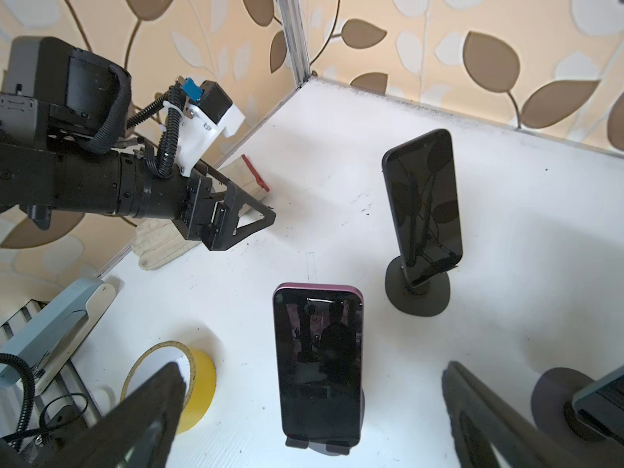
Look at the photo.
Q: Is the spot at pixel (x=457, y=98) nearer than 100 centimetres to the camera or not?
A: yes
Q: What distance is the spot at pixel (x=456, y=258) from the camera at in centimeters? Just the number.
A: 29
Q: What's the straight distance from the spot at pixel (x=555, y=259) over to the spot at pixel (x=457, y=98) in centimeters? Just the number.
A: 33
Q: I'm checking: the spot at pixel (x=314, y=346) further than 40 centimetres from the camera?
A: no
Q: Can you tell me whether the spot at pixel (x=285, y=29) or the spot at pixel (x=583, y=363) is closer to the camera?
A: spot at pixel (x=583, y=363)
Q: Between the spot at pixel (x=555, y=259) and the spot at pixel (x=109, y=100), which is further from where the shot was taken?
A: spot at pixel (x=555, y=259)
